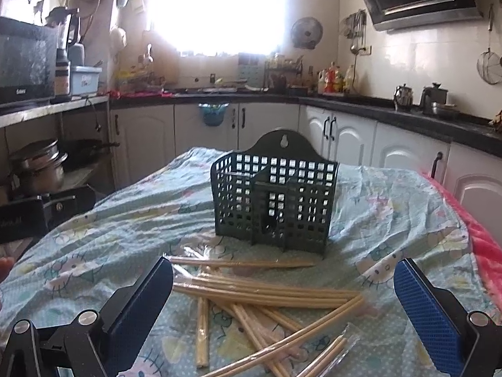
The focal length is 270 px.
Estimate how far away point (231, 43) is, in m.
2.017
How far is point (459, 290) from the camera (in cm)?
28.9
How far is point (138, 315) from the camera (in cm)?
7.5
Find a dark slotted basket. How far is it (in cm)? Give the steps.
Pixel: (272, 191)
Opposite edges: (211, 177), (334, 198)
Span in pixels = sqrt((334 - 211)**2 + (198 - 177)**2) = 125 px
Actual span ~ 17.4 cm
Depth = focal length * actual span / span in pixels = 270 * 17.4 / 125 = 37.6 cm
